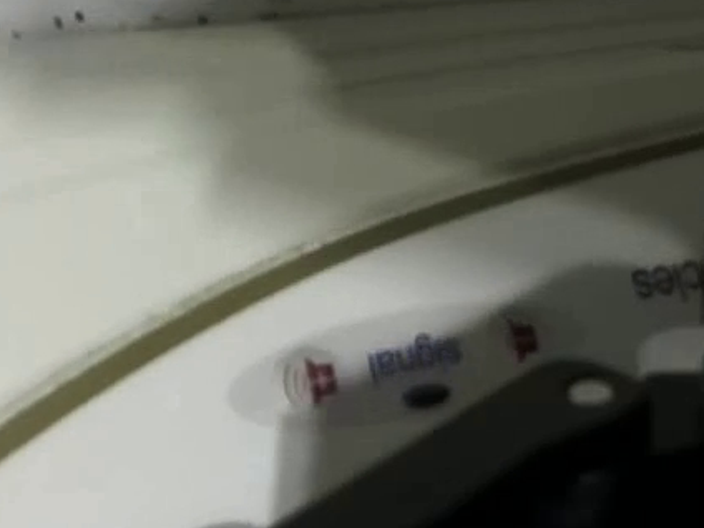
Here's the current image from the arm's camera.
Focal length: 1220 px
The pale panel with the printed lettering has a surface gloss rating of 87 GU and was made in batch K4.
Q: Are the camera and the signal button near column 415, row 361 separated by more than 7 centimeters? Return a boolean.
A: true
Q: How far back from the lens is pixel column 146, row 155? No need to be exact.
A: around 17 centimeters
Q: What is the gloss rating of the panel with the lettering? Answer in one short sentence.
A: The panel's gloss rating is 87 GU.
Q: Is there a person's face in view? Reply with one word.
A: No
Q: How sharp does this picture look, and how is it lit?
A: Blurry, with dim, shadowy lighting
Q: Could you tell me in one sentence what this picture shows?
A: It is a close-up of a pale, curved surface with an olive-brown stripe, upside-down printing that includes the word "signal", small red symbols, and a dark gripper part at the lower right.
